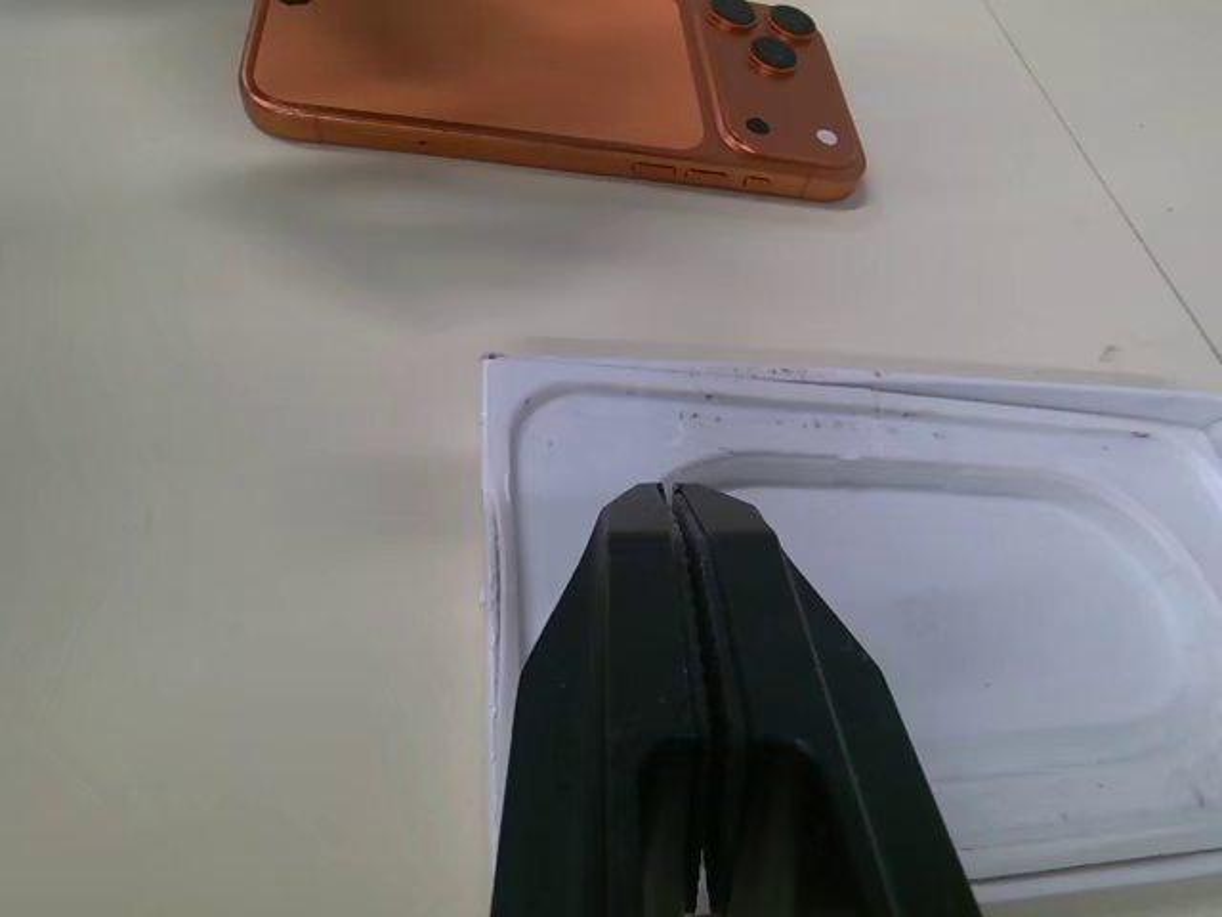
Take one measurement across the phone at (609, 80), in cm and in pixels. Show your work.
Real span: about 16.0 cm
Endpoints: (249, 38), (846, 108)
Span in pixels = sqrt((846 - 249)^2 + (108 - 38)^2) = 601 px
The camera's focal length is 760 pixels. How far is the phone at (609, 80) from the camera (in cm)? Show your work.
Distance = focal length * real span / span in pixels = 760 * 16.0 / 601 = 20.2 cm
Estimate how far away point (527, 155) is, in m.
0.19
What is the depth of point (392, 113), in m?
0.18
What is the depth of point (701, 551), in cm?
7.3
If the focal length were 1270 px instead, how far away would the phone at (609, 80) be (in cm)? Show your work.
Distance = focal length * real span / span in pixels = 1270 * 16.0 / 601 = 33.8 cm
